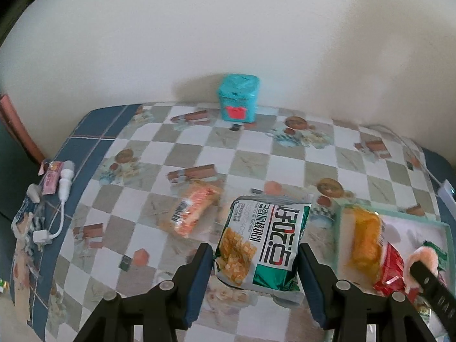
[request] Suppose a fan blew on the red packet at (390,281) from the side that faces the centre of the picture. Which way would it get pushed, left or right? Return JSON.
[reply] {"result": "right"}
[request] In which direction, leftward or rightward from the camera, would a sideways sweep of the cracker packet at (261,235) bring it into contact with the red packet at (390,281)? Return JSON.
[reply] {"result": "rightward"}
